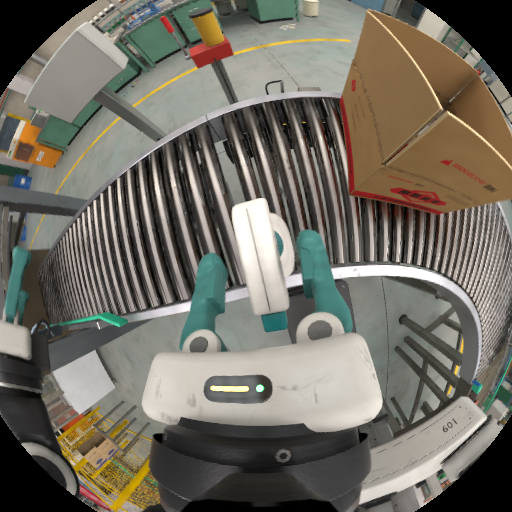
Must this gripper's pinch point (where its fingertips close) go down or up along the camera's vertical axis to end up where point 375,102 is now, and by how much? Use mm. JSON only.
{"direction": "up", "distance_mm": 231}

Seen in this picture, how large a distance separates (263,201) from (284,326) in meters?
0.084

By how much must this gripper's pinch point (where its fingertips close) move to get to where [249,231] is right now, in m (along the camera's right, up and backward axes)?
(-0.007, 0.015, 0.010)

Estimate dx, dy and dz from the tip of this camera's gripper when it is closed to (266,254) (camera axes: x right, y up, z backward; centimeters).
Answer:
(0.4, 0.1, 1.2)

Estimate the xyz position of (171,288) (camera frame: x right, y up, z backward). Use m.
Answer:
(-0.224, -0.086, -0.441)

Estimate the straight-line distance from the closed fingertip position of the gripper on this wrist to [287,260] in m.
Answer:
0.113

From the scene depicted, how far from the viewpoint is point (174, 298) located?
441 millimetres

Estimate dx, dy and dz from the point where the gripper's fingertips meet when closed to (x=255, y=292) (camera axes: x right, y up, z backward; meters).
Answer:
(-0.003, -0.023, 0.011)

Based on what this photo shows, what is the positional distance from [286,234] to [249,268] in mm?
149

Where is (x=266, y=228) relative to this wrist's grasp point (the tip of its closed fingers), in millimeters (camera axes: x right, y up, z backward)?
(4, 17, 12)

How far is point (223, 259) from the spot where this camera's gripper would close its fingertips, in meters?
0.301

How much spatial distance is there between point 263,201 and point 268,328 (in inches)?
3.32

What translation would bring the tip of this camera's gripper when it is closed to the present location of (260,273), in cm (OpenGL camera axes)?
(0.0, -1.1, 1.1)

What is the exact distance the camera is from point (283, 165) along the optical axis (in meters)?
0.365

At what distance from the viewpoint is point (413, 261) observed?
33.3 centimetres

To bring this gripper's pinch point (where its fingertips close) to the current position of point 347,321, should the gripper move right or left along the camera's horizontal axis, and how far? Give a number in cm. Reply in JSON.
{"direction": "right", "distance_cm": 3.2}

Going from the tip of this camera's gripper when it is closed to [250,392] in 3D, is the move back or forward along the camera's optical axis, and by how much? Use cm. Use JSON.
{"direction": "back", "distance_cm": 8.7}

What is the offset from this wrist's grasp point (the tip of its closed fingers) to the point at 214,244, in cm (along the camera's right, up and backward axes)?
(-9.7, 2.6, -28.2)

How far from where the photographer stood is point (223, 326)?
1317 mm

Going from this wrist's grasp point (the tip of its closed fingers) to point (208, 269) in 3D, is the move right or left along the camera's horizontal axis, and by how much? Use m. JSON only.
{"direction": "left", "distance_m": 0.033}
